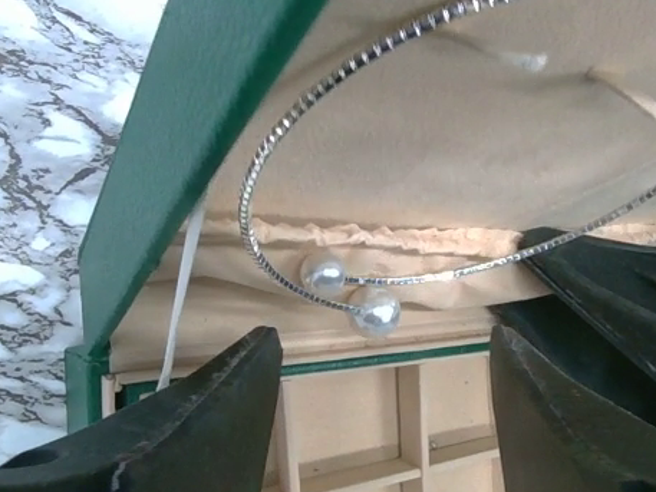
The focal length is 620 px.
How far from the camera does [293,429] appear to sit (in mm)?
215

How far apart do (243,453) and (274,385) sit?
2.9 centimetres

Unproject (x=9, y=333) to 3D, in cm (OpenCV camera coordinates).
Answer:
(-10.3, 2.9, 21.7)

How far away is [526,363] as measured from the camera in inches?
4.35

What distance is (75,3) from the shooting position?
23.2cm

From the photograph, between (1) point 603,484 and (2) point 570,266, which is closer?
(1) point 603,484

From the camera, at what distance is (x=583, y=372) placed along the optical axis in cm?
20.6

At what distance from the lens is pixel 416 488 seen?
0.237m

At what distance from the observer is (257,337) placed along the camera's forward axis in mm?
137

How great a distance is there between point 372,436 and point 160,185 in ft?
0.518

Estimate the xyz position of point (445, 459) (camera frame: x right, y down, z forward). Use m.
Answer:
(0.048, 0.087, 0.245)

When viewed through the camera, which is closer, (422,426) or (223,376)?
(223,376)

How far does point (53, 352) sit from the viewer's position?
0.221m

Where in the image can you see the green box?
(175, 99)

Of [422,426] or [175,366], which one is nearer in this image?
[175,366]

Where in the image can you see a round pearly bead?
[378, 314]

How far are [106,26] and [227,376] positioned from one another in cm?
17.3

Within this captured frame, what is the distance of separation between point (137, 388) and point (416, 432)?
10.8cm

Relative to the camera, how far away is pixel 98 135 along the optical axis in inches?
9.16
